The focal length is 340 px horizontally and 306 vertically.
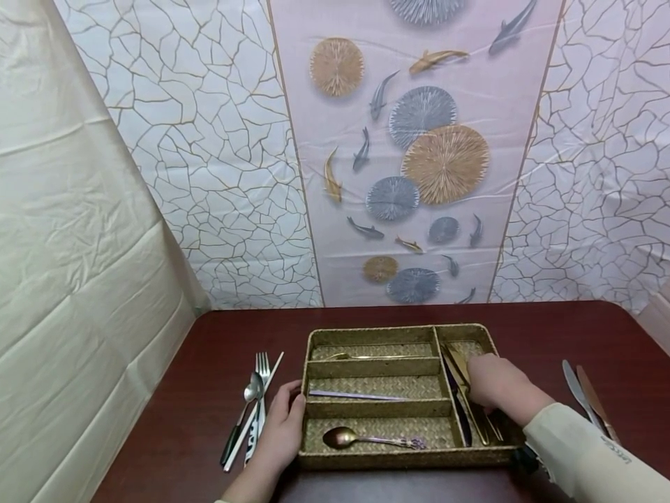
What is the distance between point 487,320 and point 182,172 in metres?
0.695

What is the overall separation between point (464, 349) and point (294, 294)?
39.5 centimetres

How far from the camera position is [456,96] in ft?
1.669

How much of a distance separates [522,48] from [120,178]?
26.05 inches

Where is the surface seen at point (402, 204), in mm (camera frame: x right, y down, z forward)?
(127, -97, 627)

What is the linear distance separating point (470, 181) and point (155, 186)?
1.848 feet

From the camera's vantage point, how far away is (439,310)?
0.771 meters

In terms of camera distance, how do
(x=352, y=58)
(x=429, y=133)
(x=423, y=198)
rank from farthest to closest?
1. (x=423, y=198)
2. (x=429, y=133)
3. (x=352, y=58)

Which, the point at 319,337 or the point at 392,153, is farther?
the point at 319,337

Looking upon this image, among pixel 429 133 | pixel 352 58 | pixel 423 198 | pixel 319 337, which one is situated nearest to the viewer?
pixel 352 58

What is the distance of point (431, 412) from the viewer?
0.561 m

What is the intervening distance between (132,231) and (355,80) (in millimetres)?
460

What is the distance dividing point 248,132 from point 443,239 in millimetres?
428

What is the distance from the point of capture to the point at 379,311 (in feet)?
2.677

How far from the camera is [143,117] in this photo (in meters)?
0.548

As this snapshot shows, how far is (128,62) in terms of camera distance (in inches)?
19.89

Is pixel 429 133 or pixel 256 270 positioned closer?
pixel 429 133

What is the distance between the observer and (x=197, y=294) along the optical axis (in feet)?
2.762

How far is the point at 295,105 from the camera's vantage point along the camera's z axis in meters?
0.530

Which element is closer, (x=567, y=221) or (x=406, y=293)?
(x=567, y=221)

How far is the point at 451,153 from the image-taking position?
22.13 inches

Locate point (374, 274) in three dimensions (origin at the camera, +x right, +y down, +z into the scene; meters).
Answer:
(0.088, 0.056, 0.747)

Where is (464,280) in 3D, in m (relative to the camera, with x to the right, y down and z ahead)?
(0.294, 0.073, 0.752)
